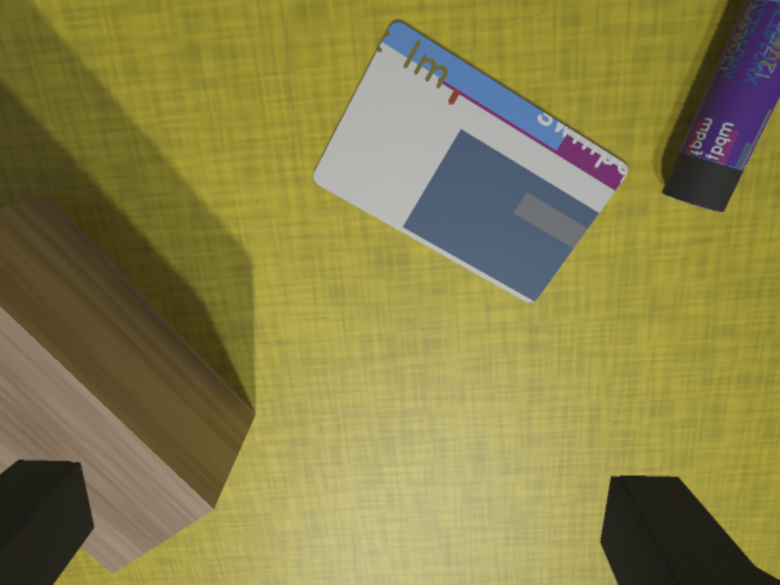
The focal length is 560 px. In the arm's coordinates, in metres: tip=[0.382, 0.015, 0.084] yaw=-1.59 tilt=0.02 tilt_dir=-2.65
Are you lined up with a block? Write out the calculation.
Block: at (106, 388)
Where the gripper would land: (374, 283)
Gap right in the image ~ -0.073 m
Gap up in the image ~ -0.016 m
Image right, in the arm's axes = (cos(yaw), sin(yaw)) = (cos(-1.59), sin(-1.59)) = (-0.019, -1.000)
Image up, in the arm's axes = (-sin(yaw), cos(yaw)) = (1.000, -0.019)
Move = gap right * image right + gap up * image up = -0.073 * (-0.019, -1.000) + (-0.016) * (1.000, -0.019) = (-0.015, 0.073) m
Goal = tip + move = (0.382, 0.015) + (-0.015, 0.073) = (0.367, 0.088) m
Length of the move = sqrt((-0.015)**2 + 0.073**2) = 0.075 m
Lined up (within 0.02 m)? 0.075 >= 0.02, so no
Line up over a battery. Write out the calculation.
Battery: at (731, 111)
Where the gripper would land: (374, 283)
Gap right in the image ~ 0.100 m
Gap up in the image ~ 0.059 m
Image right, in the arm's axes = (cos(yaw), sin(yaw)) = (cos(-1.59), sin(-1.59)) = (-0.019, -1.000)
Image up, in the arm's axes = (-sin(yaw), cos(yaw)) = (1.000, -0.019)
Move = gap right * image right + gap up * image up = 0.100 * (-0.019, -1.000) + 0.059 * (1.000, -0.019) = (0.057, -0.101) m
Goal = tip + move = (0.382, 0.015) + (0.057, -0.101) = (0.439, -0.086) m
Length of the move = sqrt(0.057**2 + (-0.101)**2) = 0.116 m
Lined up before moving (within 0.02 m)? 0.116 >= 0.02, so no
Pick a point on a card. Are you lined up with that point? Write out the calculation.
Card: at (466, 166)
Where the gripper would land: (374, 283)
Gap right in the image ~ 0.029 m
Gap up in the image ~ 0.041 m
Image right, in the arm's axes = (cos(yaw), sin(yaw)) = (cos(-1.59), sin(-1.59)) = (-0.019, -1.000)
Image up, in the arm's axes = (-sin(yaw), cos(yaw)) = (1.000, -0.019)
Move = gap right * image right + gap up * image up = 0.029 * (-0.019, -1.000) + 0.041 * (1.000, -0.019) = (0.040, -0.030) m
Goal = tip + move = (0.382, 0.015) + (0.040, -0.030) = (0.422, -0.015) m
Length of the move = sqrt(0.040**2 + (-0.030)**2) = 0.050 m
Lined up (within 0.02 m)? 0.050 >= 0.02, so no
